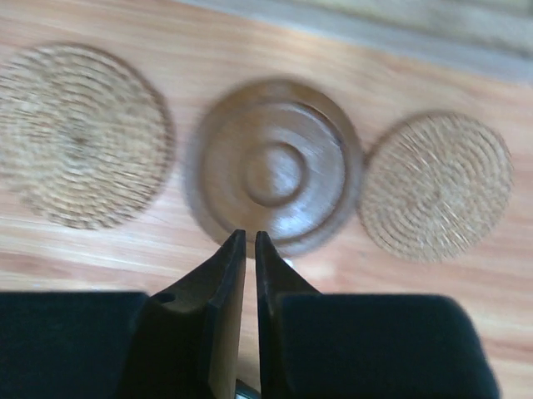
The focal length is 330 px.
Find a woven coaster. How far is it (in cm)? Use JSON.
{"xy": [87, 149], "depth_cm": 18.9}
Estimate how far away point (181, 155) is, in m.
0.197
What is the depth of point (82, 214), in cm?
20.2
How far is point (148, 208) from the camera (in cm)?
20.6
